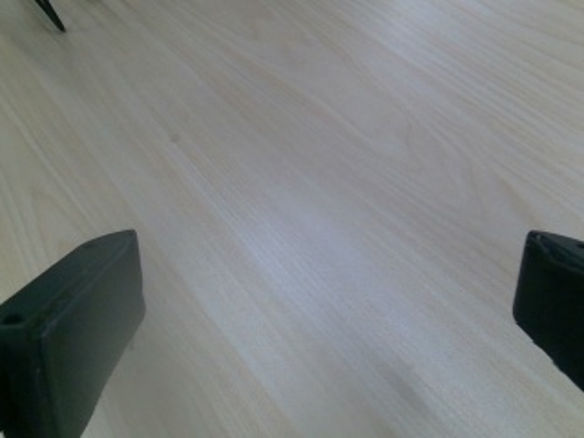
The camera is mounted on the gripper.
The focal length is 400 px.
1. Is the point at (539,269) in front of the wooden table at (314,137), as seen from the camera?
yes
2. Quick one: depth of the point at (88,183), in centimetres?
~21.8 cm
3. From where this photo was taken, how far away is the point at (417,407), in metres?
~0.155 m
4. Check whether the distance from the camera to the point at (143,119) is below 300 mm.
yes
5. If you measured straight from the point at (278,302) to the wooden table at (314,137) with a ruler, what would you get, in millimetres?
~95 mm
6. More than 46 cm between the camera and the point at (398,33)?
no
